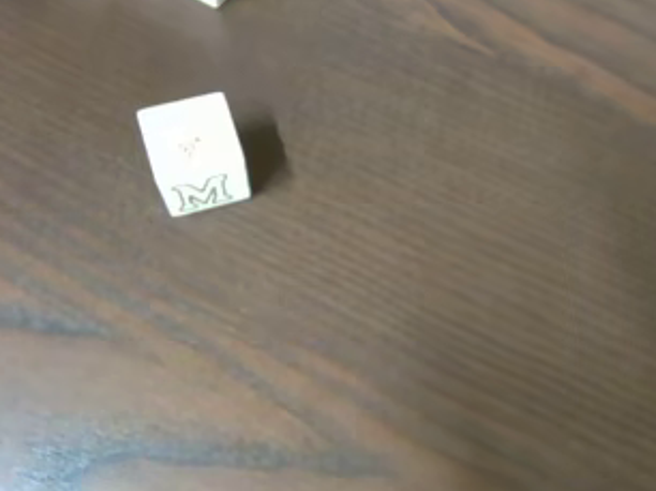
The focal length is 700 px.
Operator: Ignore everything else; how wide is the block located at (x=189, y=131)?
(1) 3 centimeters
(2) 6 centimeters
Robot: 1
